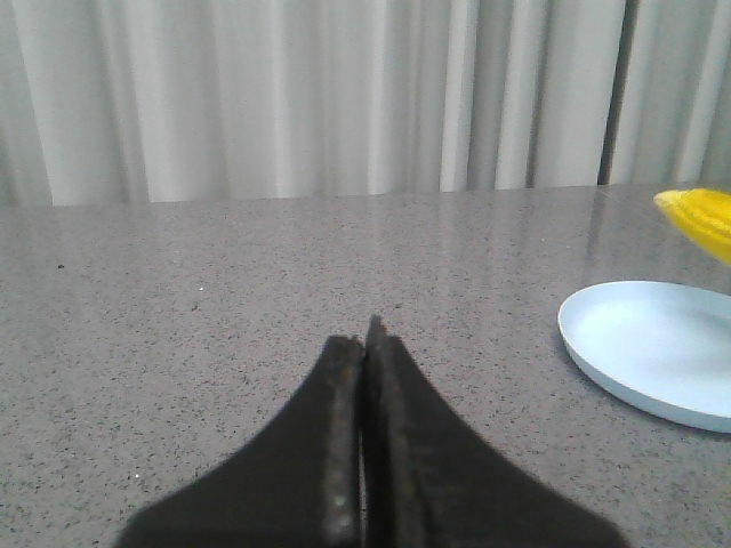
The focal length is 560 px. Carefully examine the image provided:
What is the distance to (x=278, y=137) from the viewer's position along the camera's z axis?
2.508 feet

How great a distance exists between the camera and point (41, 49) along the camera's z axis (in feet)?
2.272

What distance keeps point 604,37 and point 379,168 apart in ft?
1.142

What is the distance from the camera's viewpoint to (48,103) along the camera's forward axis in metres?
0.714

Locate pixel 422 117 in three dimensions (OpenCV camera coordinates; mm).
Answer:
(79, -188, 799)

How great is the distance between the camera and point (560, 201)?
0.776 m

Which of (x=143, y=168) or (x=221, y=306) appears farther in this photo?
(x=143, y=168)

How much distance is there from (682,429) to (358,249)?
1.175ft

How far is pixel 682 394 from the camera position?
383 mm

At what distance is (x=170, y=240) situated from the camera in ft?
2.132

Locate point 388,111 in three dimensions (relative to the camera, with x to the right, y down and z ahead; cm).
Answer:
(3.1, -19.0, 77.4)

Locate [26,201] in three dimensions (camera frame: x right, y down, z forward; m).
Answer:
(-0.469, -0.065, 0.780)

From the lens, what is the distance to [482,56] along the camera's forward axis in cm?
77.8

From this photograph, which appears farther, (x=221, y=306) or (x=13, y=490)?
(x=221, y=306)

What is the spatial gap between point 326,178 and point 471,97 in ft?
0.767

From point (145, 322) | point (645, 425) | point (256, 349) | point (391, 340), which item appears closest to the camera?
point (391, 340)

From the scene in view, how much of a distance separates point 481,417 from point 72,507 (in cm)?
24.2

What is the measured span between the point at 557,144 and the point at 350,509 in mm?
844

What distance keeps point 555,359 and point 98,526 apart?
31.8 centimetres

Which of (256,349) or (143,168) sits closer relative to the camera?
(256,349)

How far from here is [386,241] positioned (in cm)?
64.4

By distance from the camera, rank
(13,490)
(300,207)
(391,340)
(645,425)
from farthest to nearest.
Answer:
(300,207)
(645,425)
(13,490)
(391,340)

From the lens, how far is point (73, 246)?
25.08 inches
